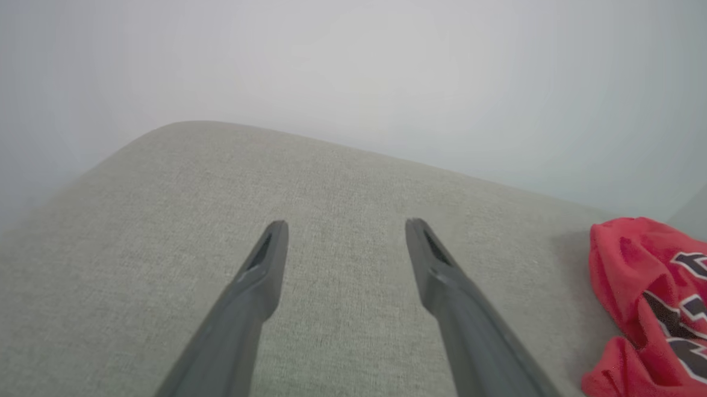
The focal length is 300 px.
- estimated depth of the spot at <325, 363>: 0.181 meters.
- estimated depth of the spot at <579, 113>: 0.524 meters.
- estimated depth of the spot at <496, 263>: 0.271 meters.
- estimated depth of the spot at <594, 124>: 0.536 meters.
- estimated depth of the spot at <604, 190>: 0.619 meters.
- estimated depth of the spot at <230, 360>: 0.061 meters.
